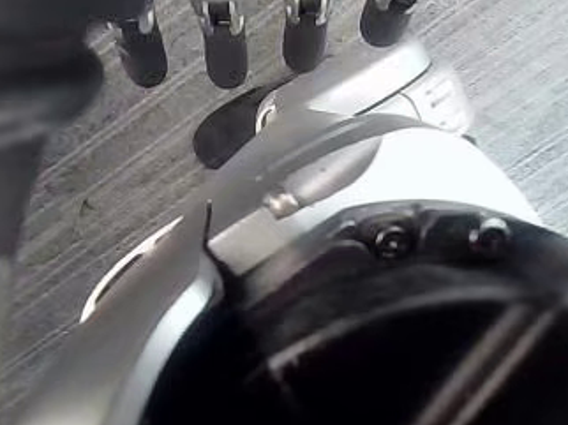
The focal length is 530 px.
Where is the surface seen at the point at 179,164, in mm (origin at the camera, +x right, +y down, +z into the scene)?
(-116, -52, 578)

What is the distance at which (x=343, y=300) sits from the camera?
0.126 meters

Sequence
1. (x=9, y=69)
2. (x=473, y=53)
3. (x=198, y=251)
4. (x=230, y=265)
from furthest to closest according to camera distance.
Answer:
(x=473, y=53) → (x=230, y=265) → (x=198, y=251) → (x=9, y=69)

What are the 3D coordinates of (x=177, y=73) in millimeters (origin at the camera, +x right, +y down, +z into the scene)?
(-114, -147, 555)

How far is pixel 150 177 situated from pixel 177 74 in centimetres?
11.5

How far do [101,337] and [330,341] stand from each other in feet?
0.195

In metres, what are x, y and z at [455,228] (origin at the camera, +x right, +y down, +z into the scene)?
(0.044, 0.004, 0.142)

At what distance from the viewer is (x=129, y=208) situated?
0.589 metres

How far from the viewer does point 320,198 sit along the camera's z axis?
0.164m

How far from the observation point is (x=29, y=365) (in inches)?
25.01

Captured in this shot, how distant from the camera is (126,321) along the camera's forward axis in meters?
0.074

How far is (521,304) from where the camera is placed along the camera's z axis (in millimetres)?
121

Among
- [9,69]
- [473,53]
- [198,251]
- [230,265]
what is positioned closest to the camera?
[9,69]

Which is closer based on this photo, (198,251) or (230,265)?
(198,251)

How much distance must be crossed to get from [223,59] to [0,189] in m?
0.128

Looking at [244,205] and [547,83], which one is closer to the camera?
[244,205]

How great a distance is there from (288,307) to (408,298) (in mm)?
27

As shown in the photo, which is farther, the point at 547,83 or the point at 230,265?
the point at 547,83

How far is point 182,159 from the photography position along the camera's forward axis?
1.892 feet

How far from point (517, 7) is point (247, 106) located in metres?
0.296

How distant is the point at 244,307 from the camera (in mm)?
128

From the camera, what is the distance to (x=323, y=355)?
0.388 ft

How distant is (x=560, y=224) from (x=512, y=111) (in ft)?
0.479
